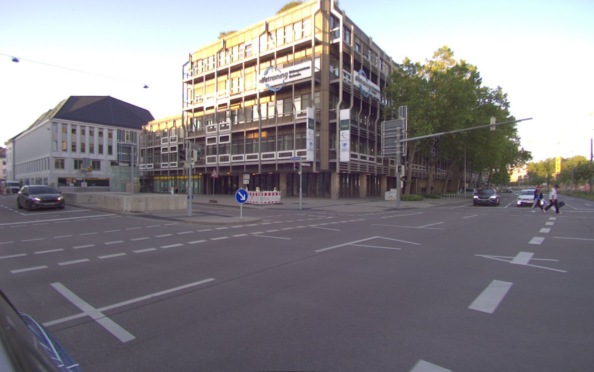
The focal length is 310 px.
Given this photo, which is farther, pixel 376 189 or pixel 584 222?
pixel 376 189

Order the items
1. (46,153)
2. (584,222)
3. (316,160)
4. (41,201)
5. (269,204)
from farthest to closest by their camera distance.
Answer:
(46,153), (316,160), (269,204), (41,201), (584,222)

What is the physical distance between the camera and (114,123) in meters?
64.0

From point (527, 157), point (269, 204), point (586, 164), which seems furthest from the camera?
point (527, 157)

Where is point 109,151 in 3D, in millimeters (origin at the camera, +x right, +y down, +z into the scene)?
(-39117, -6964, 66219)

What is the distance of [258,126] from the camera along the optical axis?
123 ft

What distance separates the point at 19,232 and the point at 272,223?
28.1 feet

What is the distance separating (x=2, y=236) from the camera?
9368mm

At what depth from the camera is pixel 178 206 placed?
60.7ft

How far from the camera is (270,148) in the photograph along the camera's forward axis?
40.9 metres

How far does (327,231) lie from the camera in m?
10.3

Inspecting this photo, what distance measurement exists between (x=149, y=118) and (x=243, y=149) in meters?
40.7

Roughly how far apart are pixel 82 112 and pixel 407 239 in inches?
2751

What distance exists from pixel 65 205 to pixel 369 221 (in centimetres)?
2072

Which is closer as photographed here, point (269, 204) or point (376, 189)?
point (269, 204)

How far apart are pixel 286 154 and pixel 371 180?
64.6ft

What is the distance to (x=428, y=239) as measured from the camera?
8.55m

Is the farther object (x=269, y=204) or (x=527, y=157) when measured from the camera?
(x=527, y=157)

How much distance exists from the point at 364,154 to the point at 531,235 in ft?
91.6

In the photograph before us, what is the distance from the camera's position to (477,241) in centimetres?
826

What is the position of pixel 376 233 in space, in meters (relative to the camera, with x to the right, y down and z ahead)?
(2.62, 1.46, 9.63)

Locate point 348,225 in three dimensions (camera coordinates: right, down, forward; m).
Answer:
(2.15, 1.52, 11.81)

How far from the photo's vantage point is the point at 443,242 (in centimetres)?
808
